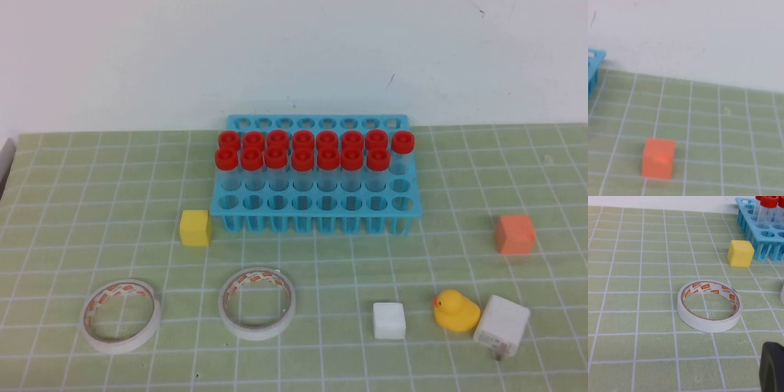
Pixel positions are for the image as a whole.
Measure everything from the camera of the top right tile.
Operator: Is the orange cube seen at [658, 158]'s width bigger than 20mm?
Robot: yes
Operator: the depth at the orange cube seen at [658, 158], in millimeters? Number only.
Robot: 467
